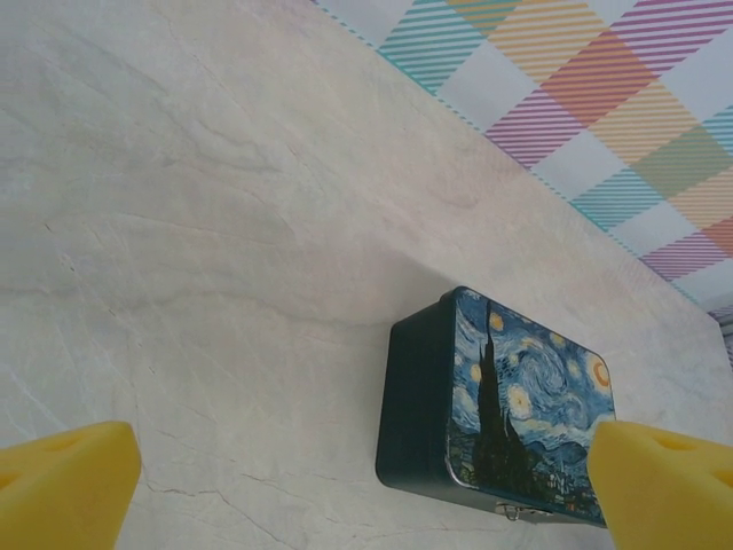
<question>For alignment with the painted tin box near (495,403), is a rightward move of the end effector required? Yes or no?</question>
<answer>Yes.</answer>
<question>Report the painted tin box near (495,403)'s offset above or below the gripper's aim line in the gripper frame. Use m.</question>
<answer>Shift 0.124 meters down.</answer>
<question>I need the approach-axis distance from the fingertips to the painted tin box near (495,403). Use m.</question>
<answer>Still 0.151 meters.</answer>
